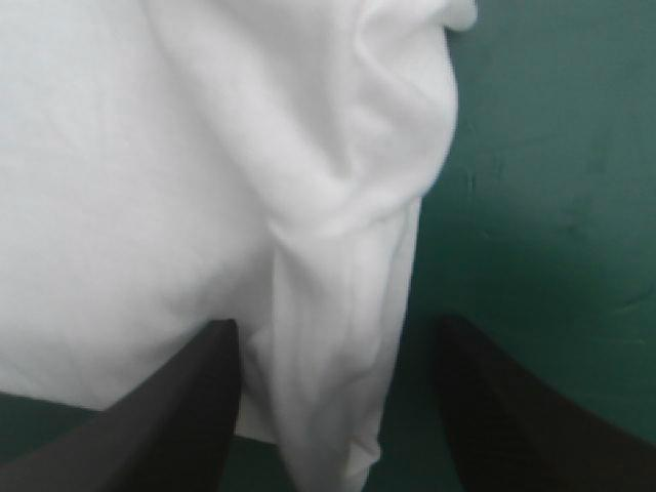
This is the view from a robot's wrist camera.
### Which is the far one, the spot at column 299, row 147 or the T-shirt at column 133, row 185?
T-shirt at column 133, row 185

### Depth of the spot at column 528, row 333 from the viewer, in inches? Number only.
4.7

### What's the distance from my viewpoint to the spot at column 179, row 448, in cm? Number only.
8.2

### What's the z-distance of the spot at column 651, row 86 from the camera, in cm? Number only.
10.3

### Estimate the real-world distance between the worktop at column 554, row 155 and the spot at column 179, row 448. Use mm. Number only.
91

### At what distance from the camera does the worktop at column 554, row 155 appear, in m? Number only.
0.108

